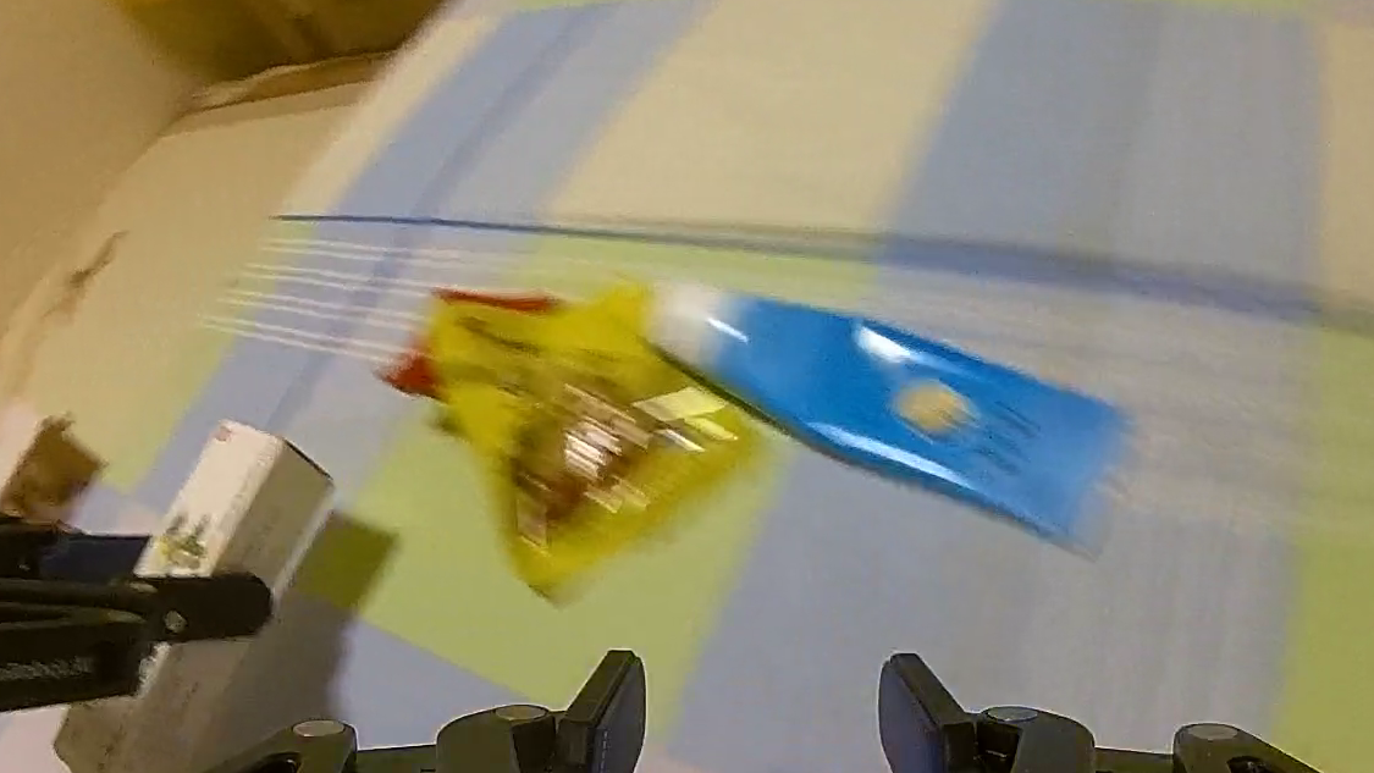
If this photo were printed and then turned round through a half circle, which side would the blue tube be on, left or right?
left

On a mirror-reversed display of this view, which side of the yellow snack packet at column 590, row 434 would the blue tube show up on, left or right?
left

